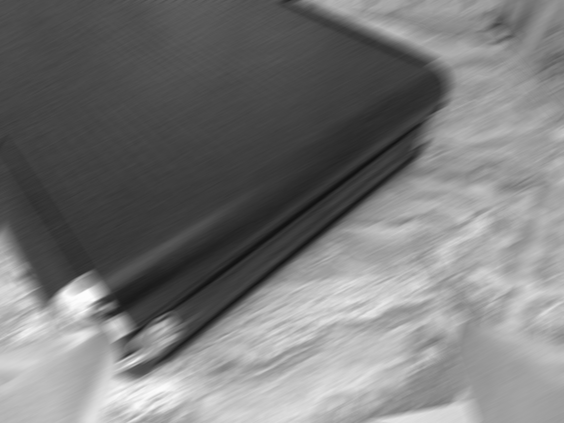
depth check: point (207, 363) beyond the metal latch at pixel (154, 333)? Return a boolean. true
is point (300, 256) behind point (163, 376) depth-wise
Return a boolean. true
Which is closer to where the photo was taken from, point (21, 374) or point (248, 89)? Point (21, 374) is closer to the camera.
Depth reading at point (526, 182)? Depth: 21.6 centimeters.
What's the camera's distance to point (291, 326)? Approximately 15.7 centimeters.
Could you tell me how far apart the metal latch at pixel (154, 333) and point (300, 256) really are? Roughly 8.8 centimeters in a straight line.
